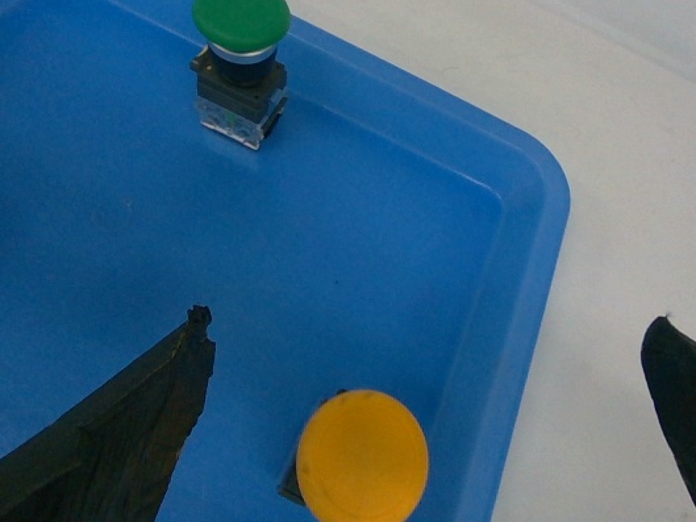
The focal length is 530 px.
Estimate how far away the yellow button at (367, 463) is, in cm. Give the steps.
True size ≈ 3.8 cm
Edges: (300, 437), (425, 486)
Size in pixels = √((425 - 300)² + (486 - 437)²) = 134 px
Depth = focal length · true size / size in pixels = 530 · 3.8 / 134 = 15.0 cm
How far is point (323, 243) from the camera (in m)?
0.254
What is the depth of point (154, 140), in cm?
25.6
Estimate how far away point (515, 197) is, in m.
0.281
